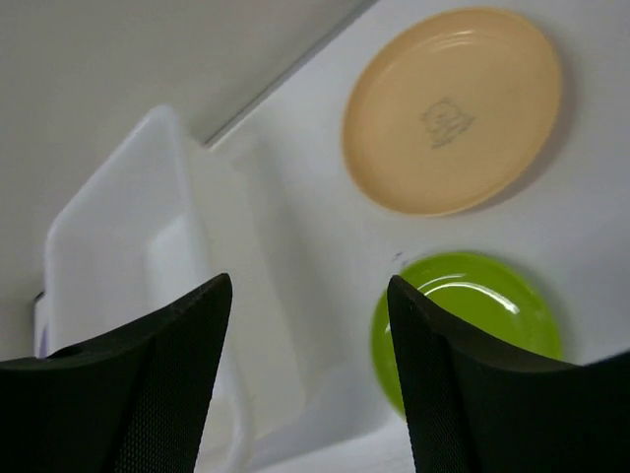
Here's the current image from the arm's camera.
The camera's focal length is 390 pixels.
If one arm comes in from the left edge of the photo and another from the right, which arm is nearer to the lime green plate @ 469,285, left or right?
right
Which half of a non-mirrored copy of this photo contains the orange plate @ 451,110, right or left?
right
